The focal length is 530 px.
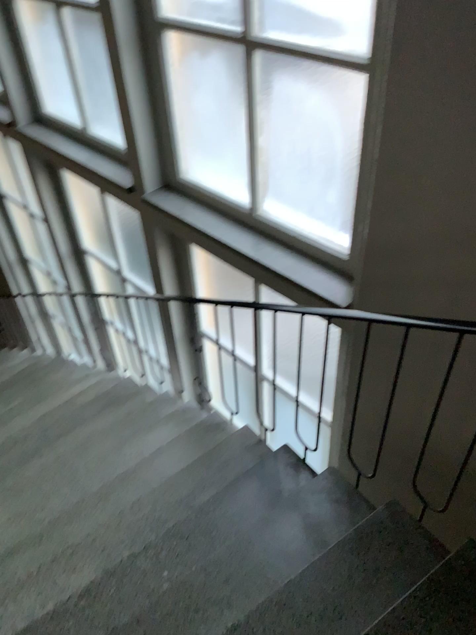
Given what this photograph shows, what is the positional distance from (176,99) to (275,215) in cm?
85

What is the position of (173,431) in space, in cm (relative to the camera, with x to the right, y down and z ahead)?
(-39, 74, 325)

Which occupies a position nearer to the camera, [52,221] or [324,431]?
[324,431]

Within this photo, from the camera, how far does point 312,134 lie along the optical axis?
2.26 metres

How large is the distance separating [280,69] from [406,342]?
1239 millimetres

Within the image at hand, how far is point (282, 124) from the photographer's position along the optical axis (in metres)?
2.35

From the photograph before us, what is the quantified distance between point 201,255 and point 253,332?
646 millimetres

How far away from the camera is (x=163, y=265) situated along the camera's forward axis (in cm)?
358

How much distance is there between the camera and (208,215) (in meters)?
2.97

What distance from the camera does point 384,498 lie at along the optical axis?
2.69m

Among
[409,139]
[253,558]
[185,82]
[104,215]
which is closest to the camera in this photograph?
[409,139]

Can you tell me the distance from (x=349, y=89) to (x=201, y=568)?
76.2 inches

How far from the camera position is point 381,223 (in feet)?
6.21

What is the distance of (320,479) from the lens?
92.6 inches

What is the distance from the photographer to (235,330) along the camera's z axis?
3607mm

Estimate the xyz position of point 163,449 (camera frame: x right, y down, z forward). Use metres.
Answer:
(-0.43, 0.81, 3.09)

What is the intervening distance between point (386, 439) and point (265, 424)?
3.75 ft

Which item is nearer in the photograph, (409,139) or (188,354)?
(409,139)

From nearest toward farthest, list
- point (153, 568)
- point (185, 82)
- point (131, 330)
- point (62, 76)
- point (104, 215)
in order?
point (153, 568) < point (185, 82) < point (62, 76) < point (104, 215) < point (131, 330)

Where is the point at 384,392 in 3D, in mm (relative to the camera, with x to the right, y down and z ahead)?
(662, 364, 2375)

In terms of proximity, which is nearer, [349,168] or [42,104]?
[349,168]

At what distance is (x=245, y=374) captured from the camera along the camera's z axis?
3.65 m

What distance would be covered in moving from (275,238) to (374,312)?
2.61ft
